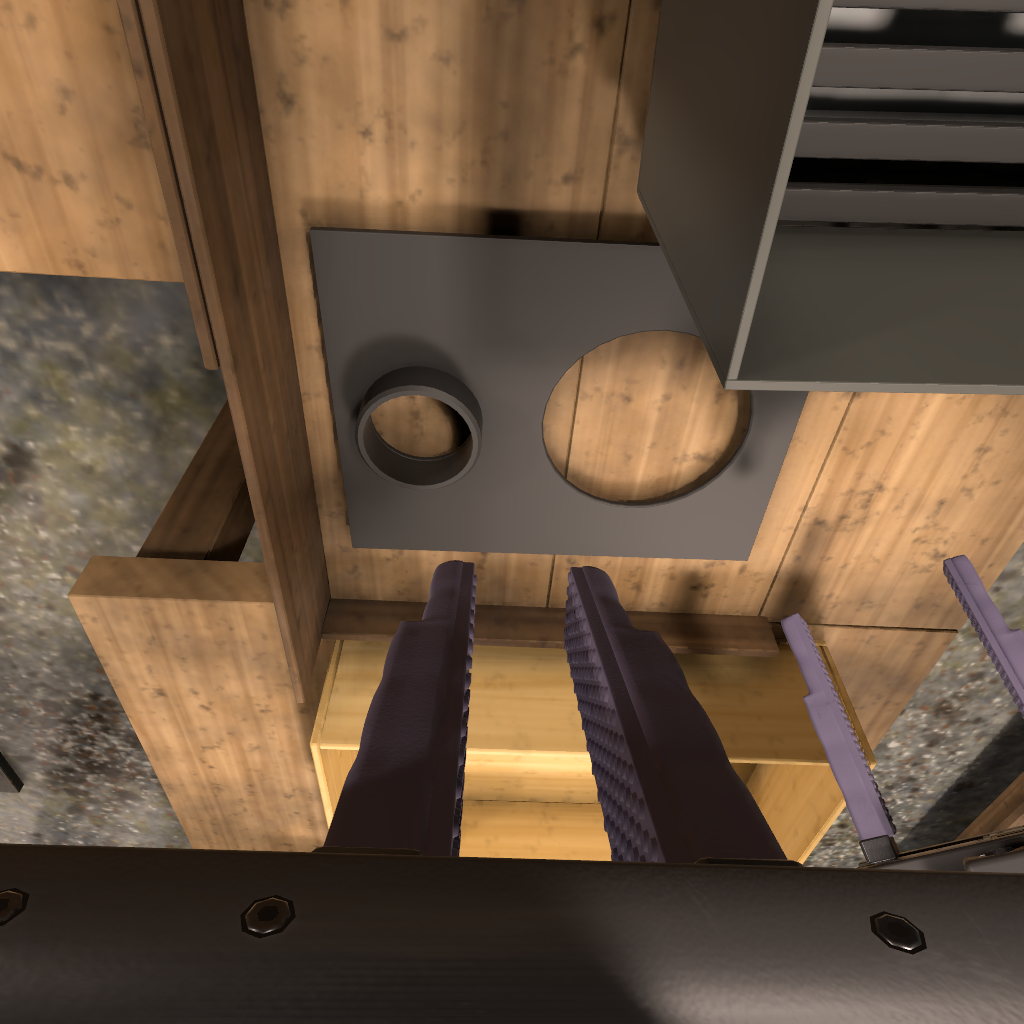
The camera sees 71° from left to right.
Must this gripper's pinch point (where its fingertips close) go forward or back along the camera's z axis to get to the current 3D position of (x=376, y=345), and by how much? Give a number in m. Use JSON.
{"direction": "forward", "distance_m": 0.185}

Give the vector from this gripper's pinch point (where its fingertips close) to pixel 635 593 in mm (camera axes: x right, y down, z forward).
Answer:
(91, 36, 334)

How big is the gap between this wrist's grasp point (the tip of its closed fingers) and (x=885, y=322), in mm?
137

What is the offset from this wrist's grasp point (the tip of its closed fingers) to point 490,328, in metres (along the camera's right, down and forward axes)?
(-0.014, -0.126, 0.179)

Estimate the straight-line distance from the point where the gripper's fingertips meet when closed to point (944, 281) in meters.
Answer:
0.178

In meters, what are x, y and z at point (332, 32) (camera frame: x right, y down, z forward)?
(-0.078, -0.209, 0.310)

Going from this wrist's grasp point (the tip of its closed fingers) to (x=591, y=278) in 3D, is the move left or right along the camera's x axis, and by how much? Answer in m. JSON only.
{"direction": "right", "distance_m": 0.039}

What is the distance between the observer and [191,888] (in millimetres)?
67

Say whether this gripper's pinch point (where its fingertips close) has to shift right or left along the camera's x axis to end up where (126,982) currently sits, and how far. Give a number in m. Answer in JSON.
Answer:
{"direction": "left", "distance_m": 0.034}

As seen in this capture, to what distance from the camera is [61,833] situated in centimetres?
244.5

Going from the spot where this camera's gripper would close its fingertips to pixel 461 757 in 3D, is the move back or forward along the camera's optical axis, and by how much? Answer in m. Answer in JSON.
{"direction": "back", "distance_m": 0.093}

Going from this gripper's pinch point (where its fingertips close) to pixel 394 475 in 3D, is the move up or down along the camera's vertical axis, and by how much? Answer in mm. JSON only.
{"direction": "up", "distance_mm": 48}

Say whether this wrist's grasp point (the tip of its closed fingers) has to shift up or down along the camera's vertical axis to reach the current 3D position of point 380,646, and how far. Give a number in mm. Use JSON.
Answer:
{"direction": "down", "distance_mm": 76}

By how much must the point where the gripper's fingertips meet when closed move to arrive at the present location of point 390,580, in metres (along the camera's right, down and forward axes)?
(-0.093, 0.025, 0.325)

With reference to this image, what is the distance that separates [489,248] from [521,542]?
202 mm

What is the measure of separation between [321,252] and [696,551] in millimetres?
305

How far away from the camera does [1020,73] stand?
0.237 metres

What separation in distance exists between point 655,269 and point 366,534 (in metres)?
0.251

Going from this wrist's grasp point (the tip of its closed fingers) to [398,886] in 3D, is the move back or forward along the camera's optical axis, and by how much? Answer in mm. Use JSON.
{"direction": "back", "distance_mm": 138}

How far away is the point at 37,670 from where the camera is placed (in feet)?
6.102
